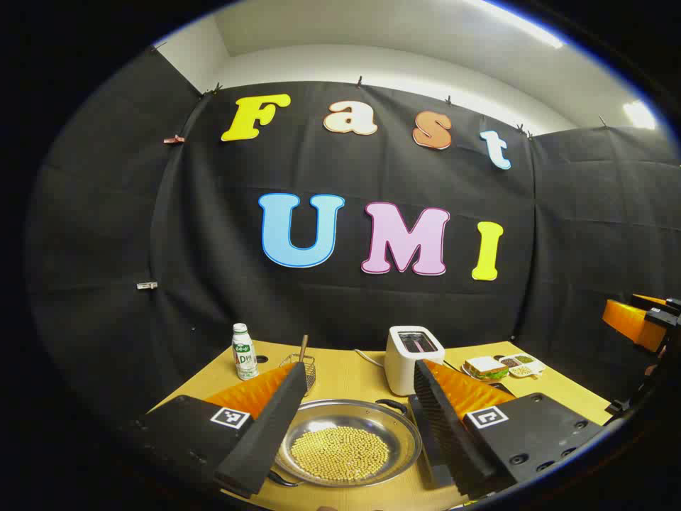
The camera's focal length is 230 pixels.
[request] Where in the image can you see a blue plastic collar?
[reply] I can't see the blue plastic collar here.
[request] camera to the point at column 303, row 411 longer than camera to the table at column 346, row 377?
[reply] No.
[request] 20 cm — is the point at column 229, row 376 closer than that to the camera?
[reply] No.
